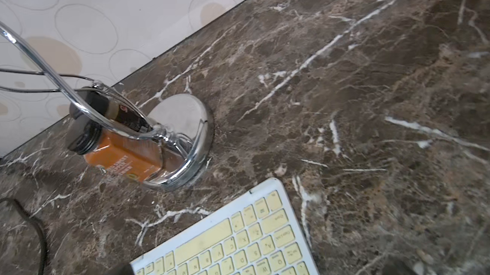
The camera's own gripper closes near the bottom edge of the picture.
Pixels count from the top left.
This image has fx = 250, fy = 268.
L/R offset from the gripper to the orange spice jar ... 158 mm left
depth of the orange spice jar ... 303 mm
